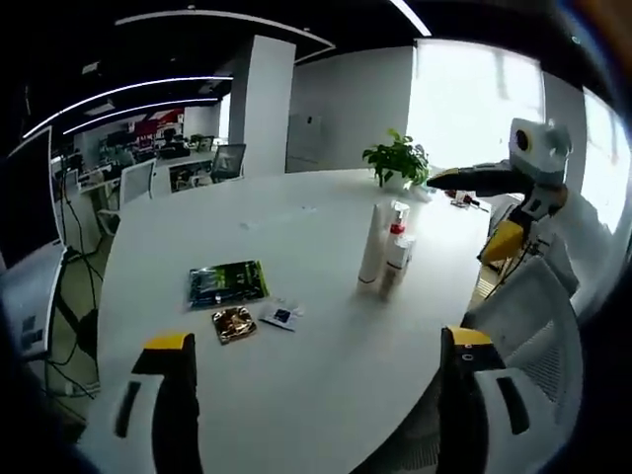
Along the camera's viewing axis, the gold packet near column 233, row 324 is 28.8cm out.
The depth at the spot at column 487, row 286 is 155.1cm.
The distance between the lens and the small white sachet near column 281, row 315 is 31.8cm.
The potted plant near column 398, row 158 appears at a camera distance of 101.7cm.
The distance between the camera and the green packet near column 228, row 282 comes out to 36.9cm.
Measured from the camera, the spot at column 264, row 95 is 238.3cm away.
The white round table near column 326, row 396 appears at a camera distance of 20.4cm.
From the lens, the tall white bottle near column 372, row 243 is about 32.8cm away.
